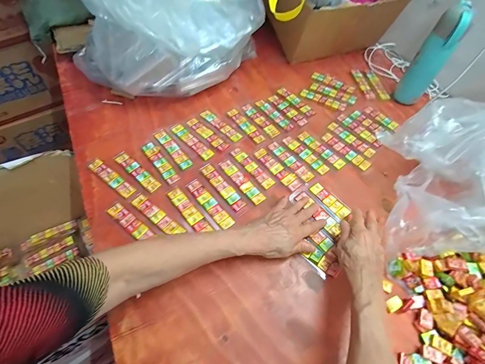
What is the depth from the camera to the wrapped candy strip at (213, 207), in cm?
48.7
